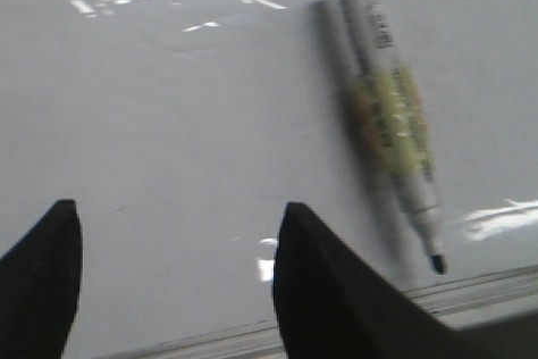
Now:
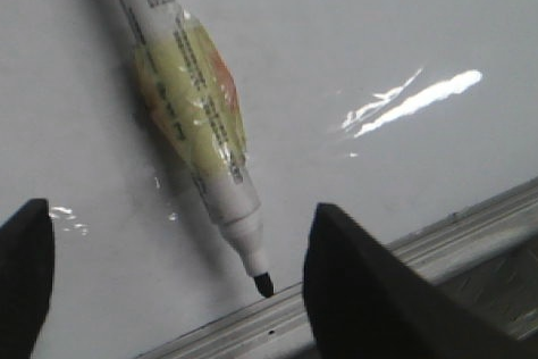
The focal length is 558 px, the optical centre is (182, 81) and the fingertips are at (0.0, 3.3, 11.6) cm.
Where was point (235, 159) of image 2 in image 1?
[428, 165]
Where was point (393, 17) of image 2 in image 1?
out of view
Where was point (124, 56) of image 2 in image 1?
[342, 84]
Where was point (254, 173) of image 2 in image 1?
[439, 178]
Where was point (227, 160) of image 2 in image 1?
[421, 165]
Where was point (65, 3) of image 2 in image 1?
[307, 43]
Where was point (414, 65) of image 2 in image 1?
out of view
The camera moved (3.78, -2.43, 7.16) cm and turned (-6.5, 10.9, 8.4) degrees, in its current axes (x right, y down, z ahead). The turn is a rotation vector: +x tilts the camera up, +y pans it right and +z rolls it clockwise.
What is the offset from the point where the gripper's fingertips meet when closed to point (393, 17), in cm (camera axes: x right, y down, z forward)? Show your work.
In image 1: out of view, so can't triangulate
Depth by eye ≈ 20.5 cm
Right of the camera = (x - centre x) × depth / focal length = (393 - 182) × 20.5 / 558 = 7.8 cm
Down from the camera = (y - centre y) × depth / focal length = (17 - 81) × 20.5 / 558 = -2.4 cm
From the fingertips = (right, down, depth) - fingertips = (7.8, -2.4, 20.5) - (0.0, 3.3, 11.6) = (7.8, -5.7, 8.9) cm
Between the fingers? no
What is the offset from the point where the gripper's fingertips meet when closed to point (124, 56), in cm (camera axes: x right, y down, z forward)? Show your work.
In image 1: (342, 84)
Lens distortion: small
Corrected for the turn = (342, 84) rotated by (6.5, -10.9, -8.4) degrees = (227, 6)
Disparity in x = 227 - 124 = 103 px
Pixels from centre = 227 - 182 = 45 px
Depth = (focal length × move right - pixels from centre × move ahead) / disparity = (558 × 3.78 - 45 × 7.16) / 103 = (2109.24 - 322.2) / 103 = 1787.04 / 103 = 17.3 cm
Right of the camera = (x - centre x) × depth / focal length = (124 - 182) × 17.3 / 558 = -1.8 cm
Down from the camera = (y - centre y) × depth / focal length = (56 - 81) × 17.3 / 558 = -0.8 cm
From the fingertips = (right, down, depth) - fingertips = (-1.8, -0.8, 17.3) - (0.0, 3.3, 11.6) = (-1.8, -4.1, 5.7) cm
Between the fingers? no
